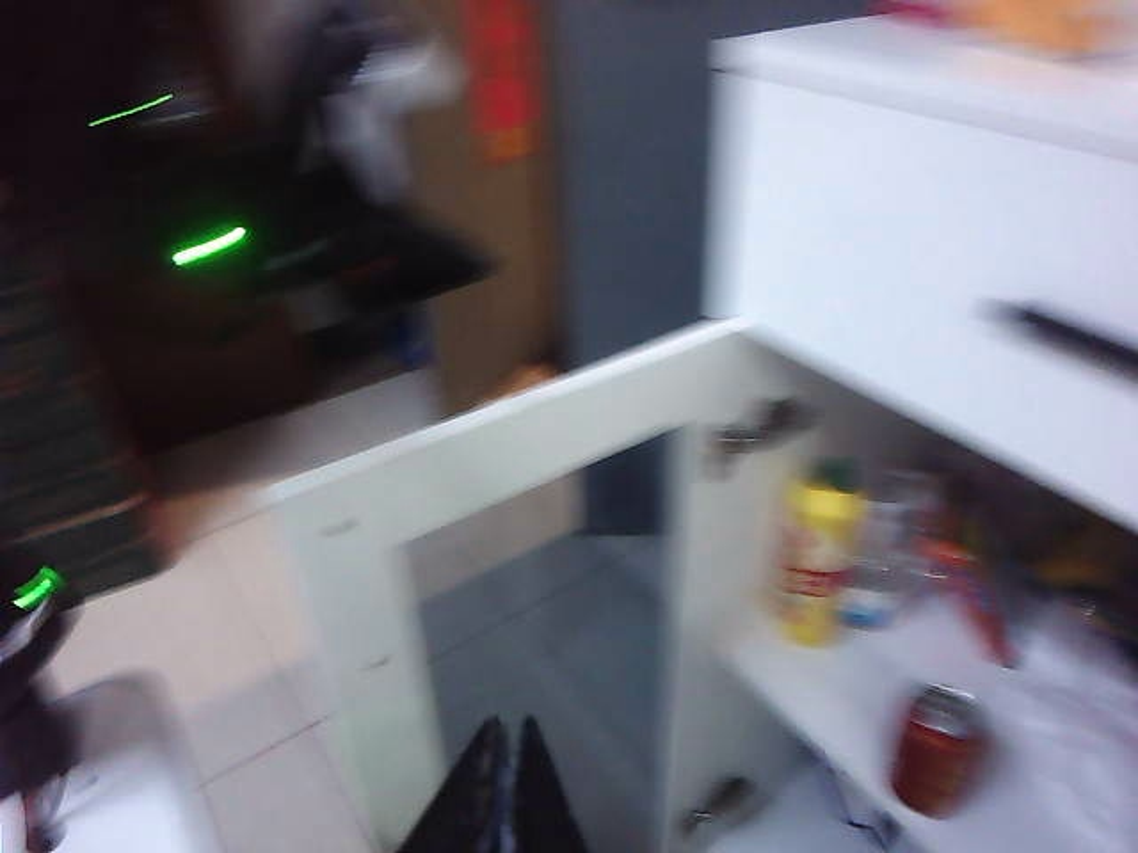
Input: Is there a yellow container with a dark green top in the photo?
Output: Yes, there is a yellow container with a dark green top.
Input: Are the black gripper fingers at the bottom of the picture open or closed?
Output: Closed, or very nearly so
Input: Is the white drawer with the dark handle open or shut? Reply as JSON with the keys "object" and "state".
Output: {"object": "white drawer", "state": "shut"}
Input: Could you tell me whether the can @ column 936, row 747 would fit into a gap 50mm wide? Return a boolean.
Output: false
Input: closer to camera: the open door @ column 496, row 452 or the can @ column 936, row 747?
Output: open door
